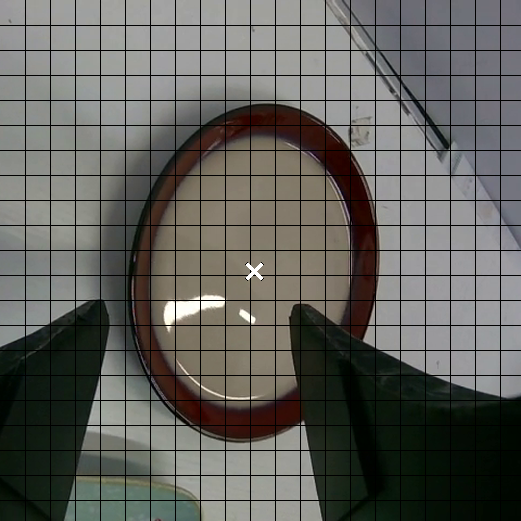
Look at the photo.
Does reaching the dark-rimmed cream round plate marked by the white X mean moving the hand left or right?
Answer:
right
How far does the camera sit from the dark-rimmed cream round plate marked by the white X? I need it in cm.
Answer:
26.5 cm
